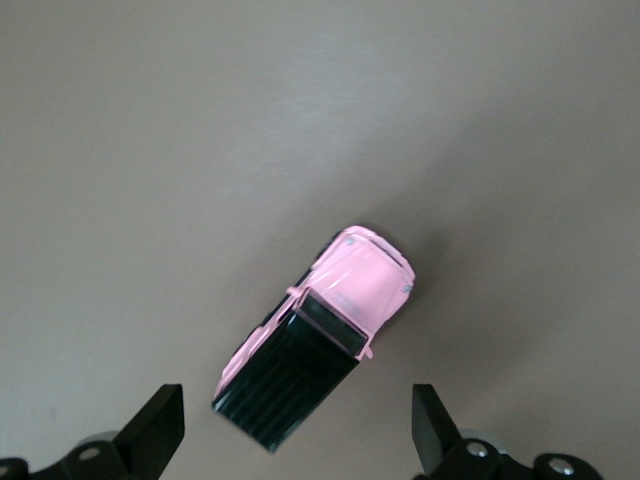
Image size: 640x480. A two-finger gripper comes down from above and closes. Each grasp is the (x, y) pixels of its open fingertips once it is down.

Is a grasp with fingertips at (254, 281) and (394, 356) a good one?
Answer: Yes

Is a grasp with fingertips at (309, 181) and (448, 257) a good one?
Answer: No

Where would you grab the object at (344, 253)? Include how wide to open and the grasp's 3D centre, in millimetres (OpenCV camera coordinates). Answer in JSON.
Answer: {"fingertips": [[270, 285], [362, 363]], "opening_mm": 67, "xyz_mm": [-3, 44, 211]}

